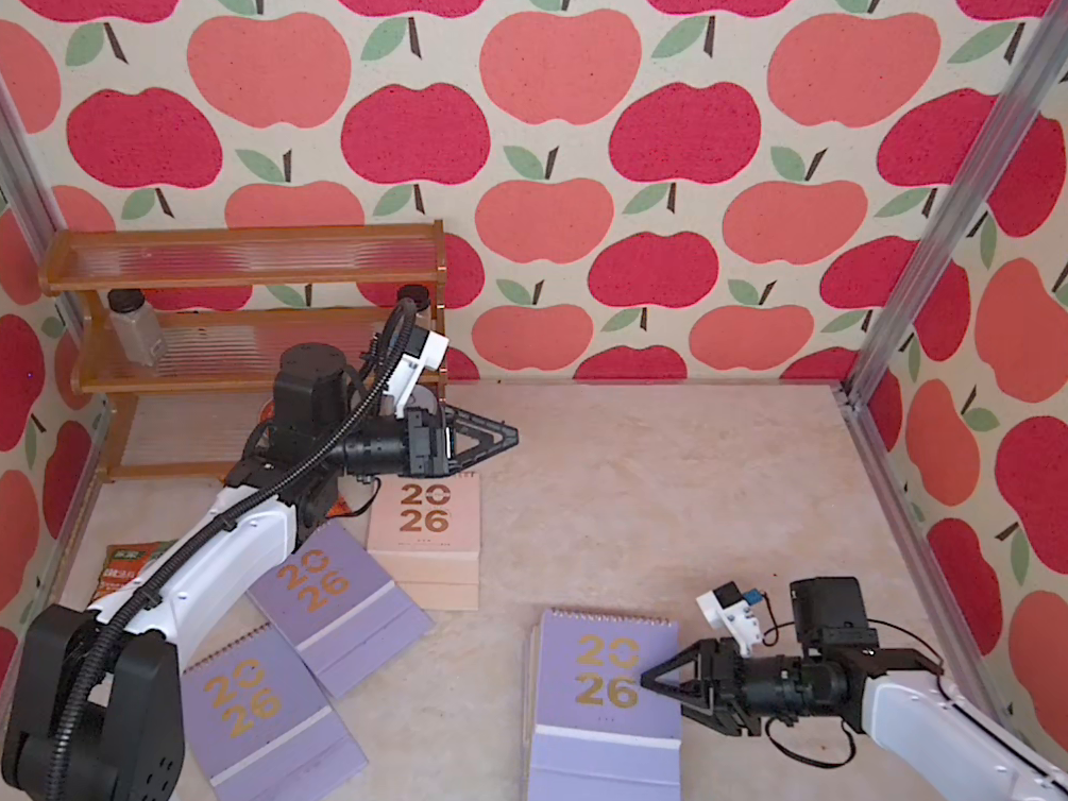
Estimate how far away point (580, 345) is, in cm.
122.9
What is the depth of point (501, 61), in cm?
90.8
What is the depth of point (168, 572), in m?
0.531
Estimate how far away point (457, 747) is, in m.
0.875
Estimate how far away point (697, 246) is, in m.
1.092
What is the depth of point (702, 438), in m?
1.168
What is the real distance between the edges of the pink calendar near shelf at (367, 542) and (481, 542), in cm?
15.3
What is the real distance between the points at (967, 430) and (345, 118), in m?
0.889
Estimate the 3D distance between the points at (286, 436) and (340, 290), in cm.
50.9
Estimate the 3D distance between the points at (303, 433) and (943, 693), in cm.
54.3
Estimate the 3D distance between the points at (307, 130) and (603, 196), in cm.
39.2
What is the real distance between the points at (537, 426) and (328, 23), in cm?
59.8
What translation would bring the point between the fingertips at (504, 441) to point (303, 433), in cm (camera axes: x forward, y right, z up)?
-9.3, -17.9, 0.4
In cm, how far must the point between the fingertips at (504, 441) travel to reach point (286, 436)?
21.3
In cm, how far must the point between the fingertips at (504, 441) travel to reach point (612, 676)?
28.9
